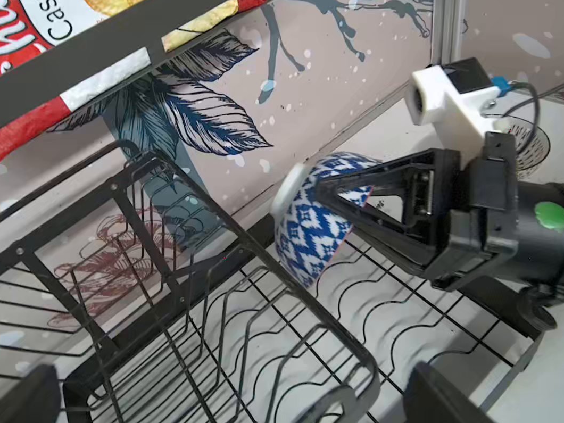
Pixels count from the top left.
Operator: How far does the dish rack seen at column 228, row 390 sit from the gripper fingertips?
Robot: 0.351 m
